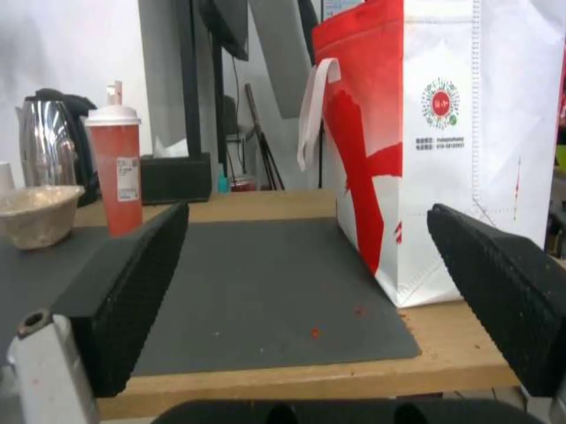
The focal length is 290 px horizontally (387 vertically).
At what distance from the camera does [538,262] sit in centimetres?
8.1

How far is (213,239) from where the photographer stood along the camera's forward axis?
0.57 meters

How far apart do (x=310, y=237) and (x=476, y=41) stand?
1.152 ft

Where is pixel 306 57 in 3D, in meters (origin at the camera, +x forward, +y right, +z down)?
(1.697, 0.138, -0.683)

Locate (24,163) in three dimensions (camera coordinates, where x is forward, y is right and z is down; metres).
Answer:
(0.739, -0.673, -0.092)

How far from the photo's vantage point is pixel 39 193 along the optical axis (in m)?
0.63

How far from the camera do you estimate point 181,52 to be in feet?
3.10

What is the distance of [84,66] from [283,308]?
0.85 m

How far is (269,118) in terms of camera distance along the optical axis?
320.3 cm

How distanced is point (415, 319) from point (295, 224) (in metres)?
0.34

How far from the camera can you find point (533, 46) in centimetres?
32.6

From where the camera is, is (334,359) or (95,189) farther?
(95,189)

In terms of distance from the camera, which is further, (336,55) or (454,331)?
(336,55)

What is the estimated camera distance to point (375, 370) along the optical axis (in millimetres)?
261

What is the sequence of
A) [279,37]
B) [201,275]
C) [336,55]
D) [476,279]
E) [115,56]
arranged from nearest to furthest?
1. [476,279]
2. [336,55]
3. [201,275]
4. [115,56]
5. [279,37]

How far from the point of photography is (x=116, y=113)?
19.17 inches

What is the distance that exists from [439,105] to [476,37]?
7.1cm

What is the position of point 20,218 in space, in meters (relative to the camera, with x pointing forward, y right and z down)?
(0.483, -0.447, 0.010)

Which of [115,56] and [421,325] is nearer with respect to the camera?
[421,325]

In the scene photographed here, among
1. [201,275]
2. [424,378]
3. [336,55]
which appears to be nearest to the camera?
[424,378]

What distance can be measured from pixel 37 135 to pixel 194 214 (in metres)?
0.43

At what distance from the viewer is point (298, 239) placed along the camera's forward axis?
559 millimetres

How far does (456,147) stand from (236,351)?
301mm
